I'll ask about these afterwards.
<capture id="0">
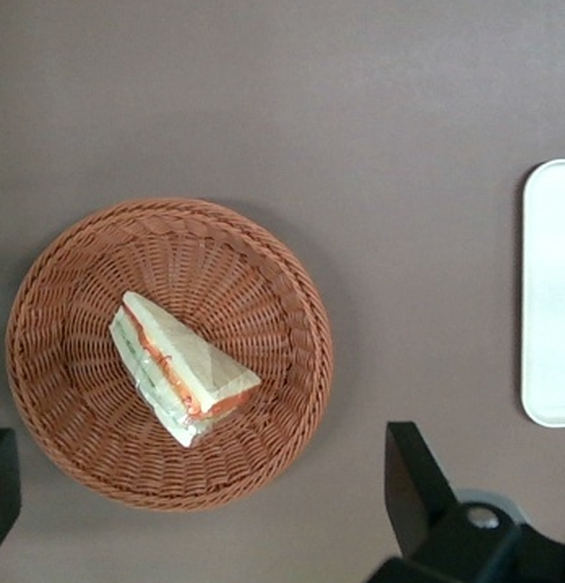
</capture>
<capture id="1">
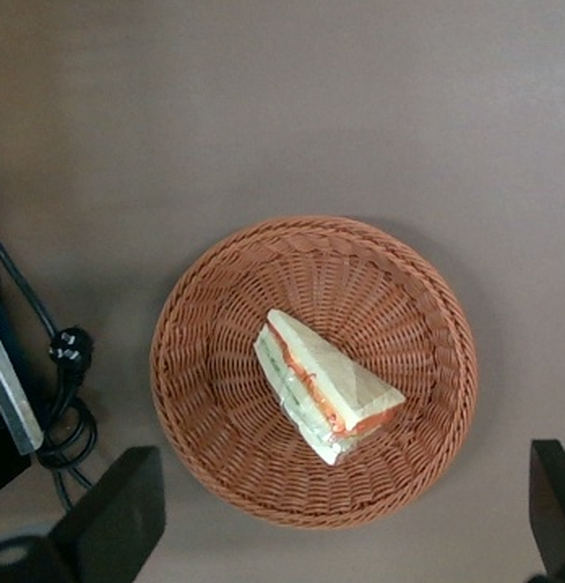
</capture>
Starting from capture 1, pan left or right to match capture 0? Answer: right
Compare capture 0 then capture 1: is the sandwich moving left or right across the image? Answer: right
